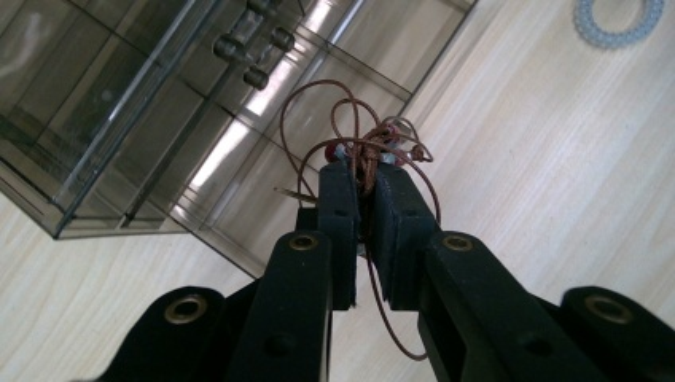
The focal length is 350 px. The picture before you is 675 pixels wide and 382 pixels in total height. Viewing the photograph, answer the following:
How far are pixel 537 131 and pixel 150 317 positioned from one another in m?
0.23

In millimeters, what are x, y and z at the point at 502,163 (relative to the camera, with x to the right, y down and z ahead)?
(105, -17, 216)

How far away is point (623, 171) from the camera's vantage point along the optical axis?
0.678ft

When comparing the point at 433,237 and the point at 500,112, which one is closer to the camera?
the point at 433,237

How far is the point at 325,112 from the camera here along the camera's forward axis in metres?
0.23

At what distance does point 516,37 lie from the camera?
0.22m

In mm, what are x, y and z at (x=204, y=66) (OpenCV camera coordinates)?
(-58, -55, 153)

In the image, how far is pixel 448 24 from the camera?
229mm

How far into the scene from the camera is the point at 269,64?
7.39 inches

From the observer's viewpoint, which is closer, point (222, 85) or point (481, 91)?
point (222, 85)

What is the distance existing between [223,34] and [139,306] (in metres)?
0.20

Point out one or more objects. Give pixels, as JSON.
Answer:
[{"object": "smoky clear plastic organiser box", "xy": [120, 120]}]

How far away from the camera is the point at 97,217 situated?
0.15 metres

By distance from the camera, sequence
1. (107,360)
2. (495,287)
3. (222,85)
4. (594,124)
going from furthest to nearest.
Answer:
(107,360) → (594,124) → (222,85) → (495,287)

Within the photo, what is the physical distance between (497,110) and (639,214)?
102 mm

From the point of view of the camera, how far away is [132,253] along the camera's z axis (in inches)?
9.57

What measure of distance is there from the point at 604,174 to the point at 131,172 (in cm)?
26.0

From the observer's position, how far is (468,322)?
0.06 m
